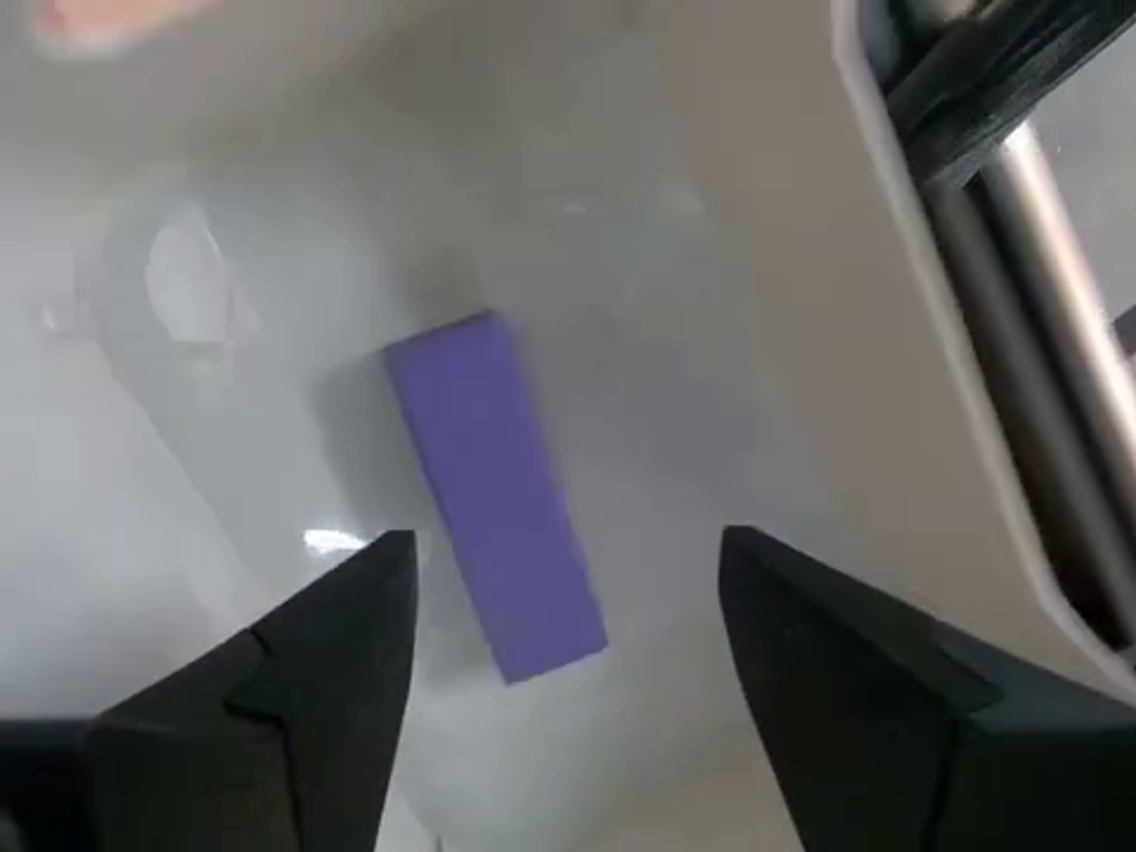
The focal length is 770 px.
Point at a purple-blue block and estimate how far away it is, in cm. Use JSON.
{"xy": [455, 375], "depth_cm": 15.4}
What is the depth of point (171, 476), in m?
0.16
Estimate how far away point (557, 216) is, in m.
0.17
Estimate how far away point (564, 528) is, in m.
0.16
